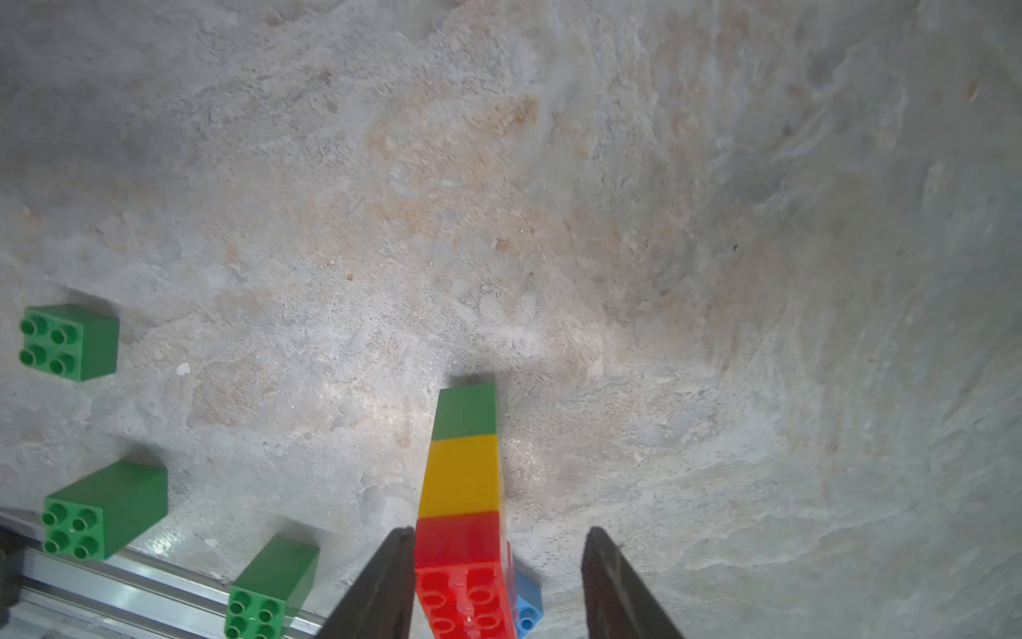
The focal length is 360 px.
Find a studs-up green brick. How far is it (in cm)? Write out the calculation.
Location: (97, 513)
Edge pixels: (88, 475), (123, 546)
Size in the image = sqrt((123 - 88)^2 + (546 - 475)^2) = 79 px
True size ≈ 4.4 cm
Distance = focal length * true size / size in the image = 360 * 4.4 / 79 = 20.1 cm
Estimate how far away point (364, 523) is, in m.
0.23
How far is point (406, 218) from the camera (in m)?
0.20
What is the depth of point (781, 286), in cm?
20.0
